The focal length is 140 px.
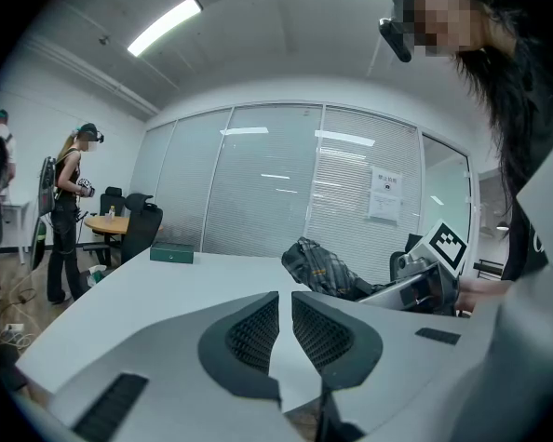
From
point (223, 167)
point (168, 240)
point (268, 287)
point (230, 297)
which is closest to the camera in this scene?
point (230, 297)

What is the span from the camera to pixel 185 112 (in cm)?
166.9

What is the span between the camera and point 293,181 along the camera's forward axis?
128.0cm

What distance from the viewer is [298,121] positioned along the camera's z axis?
1290 mm

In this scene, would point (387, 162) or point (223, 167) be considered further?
point (223, 167)

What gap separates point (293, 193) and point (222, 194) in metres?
0.752

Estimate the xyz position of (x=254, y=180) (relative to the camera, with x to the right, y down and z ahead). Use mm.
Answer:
(-220, -409, 1372)

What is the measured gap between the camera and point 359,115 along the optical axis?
1.139m

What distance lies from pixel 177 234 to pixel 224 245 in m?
0.740

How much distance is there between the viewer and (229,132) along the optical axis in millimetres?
1476

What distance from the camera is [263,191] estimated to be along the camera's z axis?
1.347 m

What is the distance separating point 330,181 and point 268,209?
62.5cm

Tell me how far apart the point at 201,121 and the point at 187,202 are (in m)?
1.144

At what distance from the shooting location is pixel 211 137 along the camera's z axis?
5.038 feet

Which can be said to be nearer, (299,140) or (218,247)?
(299,140)

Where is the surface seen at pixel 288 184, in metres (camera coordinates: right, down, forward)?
(0.107, -0.342, 1.291)

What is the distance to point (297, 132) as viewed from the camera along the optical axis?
1.287 meters
